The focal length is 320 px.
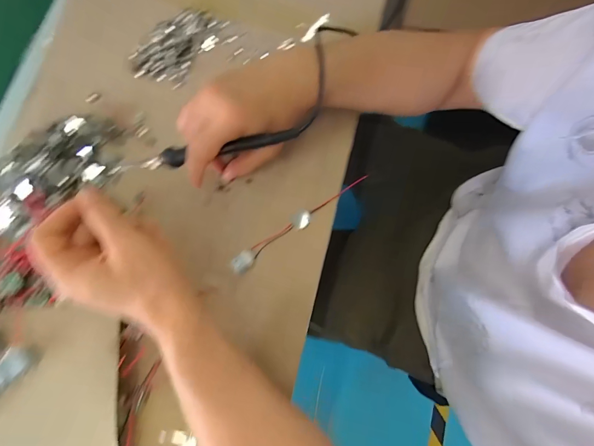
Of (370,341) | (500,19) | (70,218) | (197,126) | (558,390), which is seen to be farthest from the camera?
(500,19)

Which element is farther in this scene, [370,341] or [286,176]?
[370,341]

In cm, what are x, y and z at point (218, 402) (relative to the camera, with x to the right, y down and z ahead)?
(-6.2, 14.2, 24.9)

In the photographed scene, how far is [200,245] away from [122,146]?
15.6 cm

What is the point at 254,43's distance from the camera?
0.406 metres

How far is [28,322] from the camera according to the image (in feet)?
0.990

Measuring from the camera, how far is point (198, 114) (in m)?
0.303

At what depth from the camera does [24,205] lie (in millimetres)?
332

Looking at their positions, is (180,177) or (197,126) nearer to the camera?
(197,126)

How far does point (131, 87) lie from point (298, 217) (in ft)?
0.890

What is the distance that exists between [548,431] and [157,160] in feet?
1.281

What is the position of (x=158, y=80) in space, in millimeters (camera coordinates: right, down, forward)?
(-176, -180, 401)

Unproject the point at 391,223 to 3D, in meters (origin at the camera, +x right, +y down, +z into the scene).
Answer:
(0.153, 0.001, 0.510)

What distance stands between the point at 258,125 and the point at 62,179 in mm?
237

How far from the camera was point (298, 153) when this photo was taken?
1.211ft

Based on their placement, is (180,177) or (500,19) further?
(500,19)

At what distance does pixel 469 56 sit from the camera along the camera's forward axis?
36.2 centimetres

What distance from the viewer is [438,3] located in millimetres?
1005

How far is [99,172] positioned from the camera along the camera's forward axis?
0.366 metres

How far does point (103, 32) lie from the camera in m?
0.404

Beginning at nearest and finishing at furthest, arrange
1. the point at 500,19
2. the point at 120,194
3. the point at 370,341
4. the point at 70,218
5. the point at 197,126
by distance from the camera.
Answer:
the point at 70,218
the point at 197,126
the point at 120,194
the point at 370,341
the point at 500,19

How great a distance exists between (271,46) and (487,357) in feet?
1.406

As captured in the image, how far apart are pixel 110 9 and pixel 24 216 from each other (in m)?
0.281
